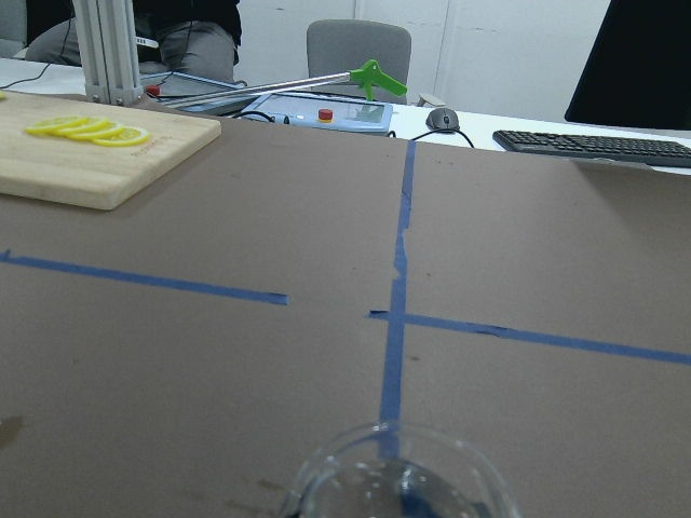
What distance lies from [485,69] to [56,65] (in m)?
1.82

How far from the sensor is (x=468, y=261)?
39.1 centimetres

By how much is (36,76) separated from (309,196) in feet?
3.70

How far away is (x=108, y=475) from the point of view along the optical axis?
0.20 metres

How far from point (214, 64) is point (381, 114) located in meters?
0.64

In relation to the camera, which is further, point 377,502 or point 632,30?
point 632,30

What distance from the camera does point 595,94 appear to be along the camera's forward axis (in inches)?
26.31

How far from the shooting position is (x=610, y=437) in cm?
24.7

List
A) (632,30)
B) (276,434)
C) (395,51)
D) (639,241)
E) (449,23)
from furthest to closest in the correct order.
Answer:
(449,23)
(395,51)
(632,30)
(639,241)
(276,434)

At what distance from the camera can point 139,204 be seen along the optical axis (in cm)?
42.5

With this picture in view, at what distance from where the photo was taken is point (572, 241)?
440mm

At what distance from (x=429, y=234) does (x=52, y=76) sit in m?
1.23

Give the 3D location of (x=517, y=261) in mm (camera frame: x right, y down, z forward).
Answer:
(136, 4, 399)

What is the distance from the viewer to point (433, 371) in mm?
277

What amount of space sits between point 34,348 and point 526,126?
119.8cm

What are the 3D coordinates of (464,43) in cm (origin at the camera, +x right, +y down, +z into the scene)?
(55.5, -100.5, 234.7)

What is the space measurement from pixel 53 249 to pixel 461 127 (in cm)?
99.2

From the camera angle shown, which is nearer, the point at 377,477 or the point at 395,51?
the point at 377,477

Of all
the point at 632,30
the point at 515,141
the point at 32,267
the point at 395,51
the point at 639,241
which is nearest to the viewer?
the point at 32,267

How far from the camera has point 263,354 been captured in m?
0.28

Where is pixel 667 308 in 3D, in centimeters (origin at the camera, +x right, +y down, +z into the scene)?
(23.1, 3.7, 35.8)

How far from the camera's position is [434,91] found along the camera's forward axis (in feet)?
8.08

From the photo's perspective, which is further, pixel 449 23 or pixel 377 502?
pixel 449 23
